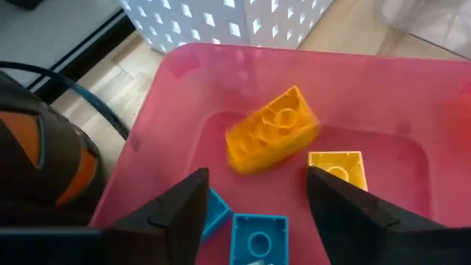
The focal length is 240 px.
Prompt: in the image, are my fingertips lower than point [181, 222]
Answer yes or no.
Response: No.

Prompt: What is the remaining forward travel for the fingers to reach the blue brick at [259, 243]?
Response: 0.4 in ahead.

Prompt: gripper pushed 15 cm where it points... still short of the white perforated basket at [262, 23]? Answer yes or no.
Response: No.

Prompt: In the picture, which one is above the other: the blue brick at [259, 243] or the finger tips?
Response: In the picture, the finger tips are above the blue brick at [259, 243].

